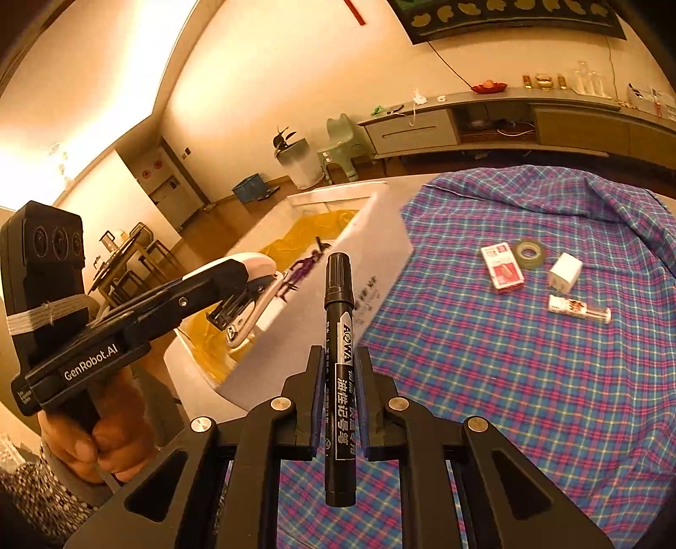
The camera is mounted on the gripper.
Input: Who's farther from the camera here, point <461, 217> or the black marker @ <339, 338>?
Output: point <461, 217>
Input: how far away is the stapler @ <249, 291> from the camera in this shot
Use cm. Just the number.
Output: 14.8
Input: I want to know how far point <237, 305> is from the camera. Use cm. Just the number.
Output: 14.7
Input: How far do you reckon the black marker @ <339, 338> is from point <234, 116>, in cm? Just the number.
Output: 337.7
Input: I need the depth offset of point <234, 116> relative to point <392, 484>, please. Use cm. Just the number.
Output: 229.4
Input: What's the 3D distance the stapler @ <249, 291> to point <459, 167>, in cm? Just the number.
Output: 169.8
